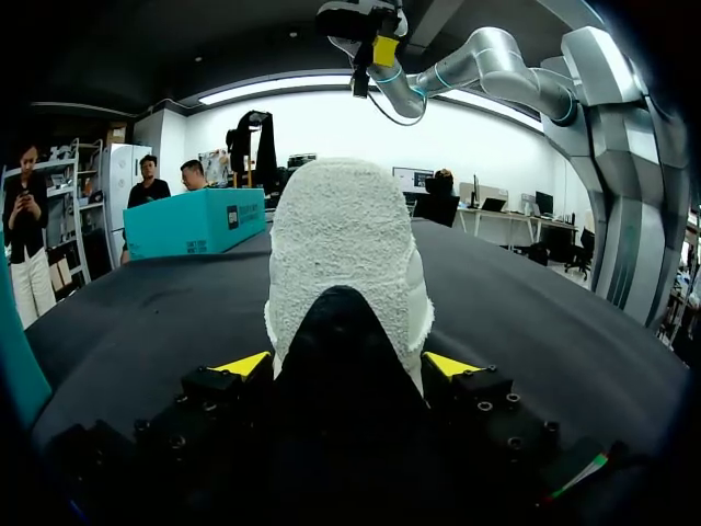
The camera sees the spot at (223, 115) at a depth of 2.63 meters.
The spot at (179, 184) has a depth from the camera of 2.76 meters.
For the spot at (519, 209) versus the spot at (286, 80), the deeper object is the spot at (519, 209).
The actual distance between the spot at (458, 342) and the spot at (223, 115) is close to 4.02 meters.
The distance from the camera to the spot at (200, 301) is 0.23 meters.
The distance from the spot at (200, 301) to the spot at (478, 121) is 4.15 meters.
